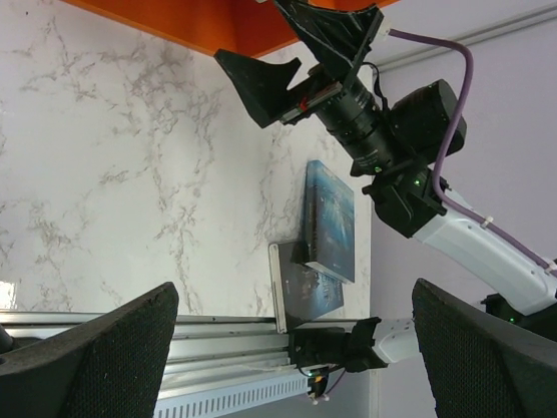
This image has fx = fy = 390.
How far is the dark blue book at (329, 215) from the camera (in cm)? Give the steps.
True span ≈ 21.8 cm
Endpoints: (329, 170), (329, 275)
Apparent span = 275 - 170 = 105 px
Depth = focal length * true span / apparent span = 390 * 21.8 / 105 = 81.0 cm
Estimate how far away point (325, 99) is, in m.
0.36
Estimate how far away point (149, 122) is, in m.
0.49
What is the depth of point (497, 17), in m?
0.92
